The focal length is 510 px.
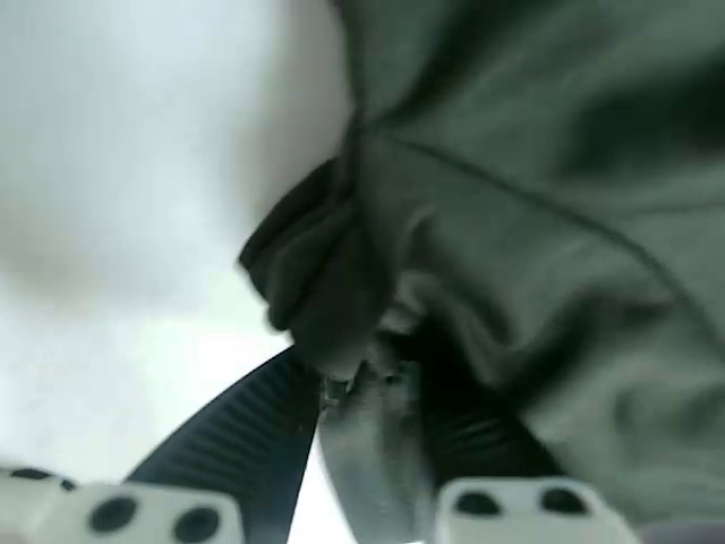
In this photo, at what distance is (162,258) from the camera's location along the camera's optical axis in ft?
0.349

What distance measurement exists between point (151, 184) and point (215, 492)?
0.057m

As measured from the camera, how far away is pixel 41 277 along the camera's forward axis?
4.41 inches

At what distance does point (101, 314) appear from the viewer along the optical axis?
0.116m

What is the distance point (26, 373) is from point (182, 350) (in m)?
0.044

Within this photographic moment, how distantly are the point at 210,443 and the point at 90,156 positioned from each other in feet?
0.189

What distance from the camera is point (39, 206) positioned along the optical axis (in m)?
0.103

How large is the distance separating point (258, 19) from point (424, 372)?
0.077 meters

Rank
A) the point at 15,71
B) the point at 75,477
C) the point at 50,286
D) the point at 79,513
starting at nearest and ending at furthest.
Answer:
1. the point at 79,513
2. the point at 15,71
3. the point at 50,286
4. the point at 75,477

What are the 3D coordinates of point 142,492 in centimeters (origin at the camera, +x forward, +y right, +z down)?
(7.4, -3.3, 3.2)

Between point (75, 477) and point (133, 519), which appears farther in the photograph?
point (75, 477)

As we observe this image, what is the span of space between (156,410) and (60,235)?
1.95 inches

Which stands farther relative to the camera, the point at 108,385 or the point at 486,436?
the point at 108,385

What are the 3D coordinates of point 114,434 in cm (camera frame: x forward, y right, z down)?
(13.5, -6.8, 4.3)

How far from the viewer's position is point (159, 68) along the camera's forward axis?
0.087 m

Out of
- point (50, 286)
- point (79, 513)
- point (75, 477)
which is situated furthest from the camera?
point (75, 477)

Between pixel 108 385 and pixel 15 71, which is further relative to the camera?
pixel 108 385

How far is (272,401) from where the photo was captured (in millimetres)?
104

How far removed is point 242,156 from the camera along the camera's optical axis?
0.093 m

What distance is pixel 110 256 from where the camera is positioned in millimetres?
107

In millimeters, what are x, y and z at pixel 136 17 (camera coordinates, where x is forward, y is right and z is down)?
(83, -38, -41)

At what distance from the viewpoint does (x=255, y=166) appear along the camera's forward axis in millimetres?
94
